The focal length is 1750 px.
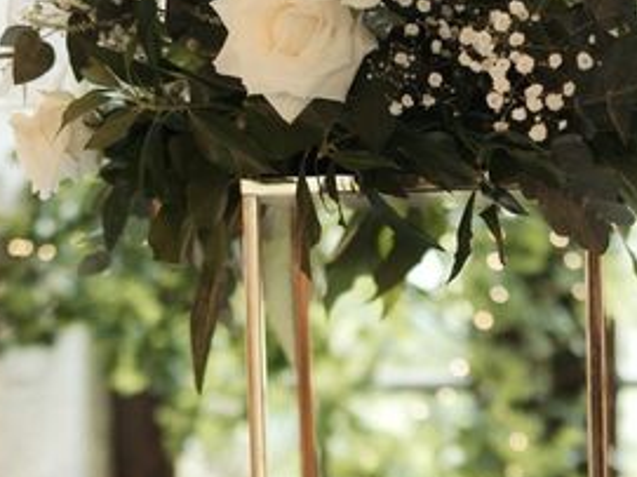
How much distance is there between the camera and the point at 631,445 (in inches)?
105

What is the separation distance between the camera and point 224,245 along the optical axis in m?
1.60

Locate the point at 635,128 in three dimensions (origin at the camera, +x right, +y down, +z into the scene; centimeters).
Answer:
(27, -9, 149)

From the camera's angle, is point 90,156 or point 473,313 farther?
point 473,313

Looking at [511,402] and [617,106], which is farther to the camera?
[511,402]

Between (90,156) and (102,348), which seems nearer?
(90,156)

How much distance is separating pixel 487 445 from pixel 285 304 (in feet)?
2.94

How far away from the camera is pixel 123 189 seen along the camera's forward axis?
1581 mm

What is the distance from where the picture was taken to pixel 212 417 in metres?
2.63

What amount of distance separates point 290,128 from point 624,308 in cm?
127

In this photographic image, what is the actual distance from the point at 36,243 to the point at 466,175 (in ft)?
3.56

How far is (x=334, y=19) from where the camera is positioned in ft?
4.53

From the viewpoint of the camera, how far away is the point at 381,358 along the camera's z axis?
2596mm

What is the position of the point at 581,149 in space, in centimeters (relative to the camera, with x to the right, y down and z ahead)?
(22, -7, 143)

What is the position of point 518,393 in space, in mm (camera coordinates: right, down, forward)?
(290, 224, 2558)

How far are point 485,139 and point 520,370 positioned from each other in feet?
3.76

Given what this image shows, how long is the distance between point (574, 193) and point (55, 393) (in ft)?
4.43

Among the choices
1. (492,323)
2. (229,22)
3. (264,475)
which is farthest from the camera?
(492,323)

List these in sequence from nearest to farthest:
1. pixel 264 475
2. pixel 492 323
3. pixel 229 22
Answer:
1. pixel 229 22
2. pixel 264 475
3. pixel 492 323

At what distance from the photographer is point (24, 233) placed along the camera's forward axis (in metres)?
2.41

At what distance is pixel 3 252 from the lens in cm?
241

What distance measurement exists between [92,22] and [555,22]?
1.31 ft

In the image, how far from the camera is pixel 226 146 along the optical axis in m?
1.48
